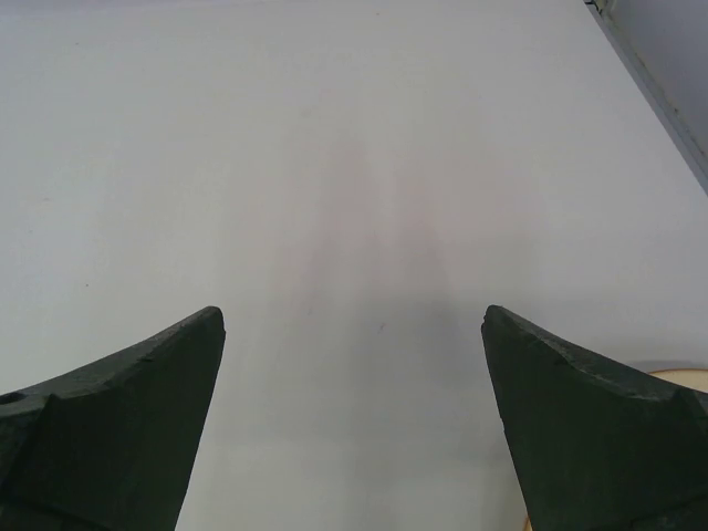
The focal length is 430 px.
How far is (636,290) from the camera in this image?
0.268 metres

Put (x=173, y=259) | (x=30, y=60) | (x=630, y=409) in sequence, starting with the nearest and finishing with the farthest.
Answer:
(x=630, y=409), (x=173, y=259), (x=30, y=60)

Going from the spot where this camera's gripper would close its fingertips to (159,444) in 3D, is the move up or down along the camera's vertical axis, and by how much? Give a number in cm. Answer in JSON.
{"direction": "down", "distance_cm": 2.5}

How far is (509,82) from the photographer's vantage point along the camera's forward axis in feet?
1.294

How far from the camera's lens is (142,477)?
0.092 meters

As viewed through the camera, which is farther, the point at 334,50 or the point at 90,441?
the point at 334,50

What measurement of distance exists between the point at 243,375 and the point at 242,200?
139 mm

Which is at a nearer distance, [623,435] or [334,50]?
[623,435]

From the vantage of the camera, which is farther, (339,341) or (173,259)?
(173,259)

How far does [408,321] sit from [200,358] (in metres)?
0.158

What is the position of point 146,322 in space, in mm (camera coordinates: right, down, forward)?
(-134, 36, 272)

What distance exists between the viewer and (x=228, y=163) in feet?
1.153

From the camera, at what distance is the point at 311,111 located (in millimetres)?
384

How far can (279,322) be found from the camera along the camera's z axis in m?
0.268

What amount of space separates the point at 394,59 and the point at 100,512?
43.5 centimetres

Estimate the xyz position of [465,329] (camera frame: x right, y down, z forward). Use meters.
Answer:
(0.065, 0.038, 0.259)

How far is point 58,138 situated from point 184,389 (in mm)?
378

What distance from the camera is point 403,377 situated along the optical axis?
244 mm

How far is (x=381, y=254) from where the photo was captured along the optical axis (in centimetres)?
29.2

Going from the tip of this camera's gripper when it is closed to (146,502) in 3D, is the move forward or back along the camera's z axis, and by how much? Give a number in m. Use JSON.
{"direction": "back", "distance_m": 0.055}

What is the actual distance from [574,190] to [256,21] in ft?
1.278

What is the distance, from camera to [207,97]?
15.94 inches

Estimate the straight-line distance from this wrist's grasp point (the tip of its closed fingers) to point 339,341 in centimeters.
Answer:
11.4

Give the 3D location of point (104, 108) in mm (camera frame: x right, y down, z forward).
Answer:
(-239, -148, 405)

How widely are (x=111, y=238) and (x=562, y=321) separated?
313 millimetres

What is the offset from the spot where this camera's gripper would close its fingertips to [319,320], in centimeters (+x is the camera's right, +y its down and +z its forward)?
(-2.2, 1.7, 11.8)

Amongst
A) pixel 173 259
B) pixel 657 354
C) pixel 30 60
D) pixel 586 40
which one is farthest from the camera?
pixel 30 60
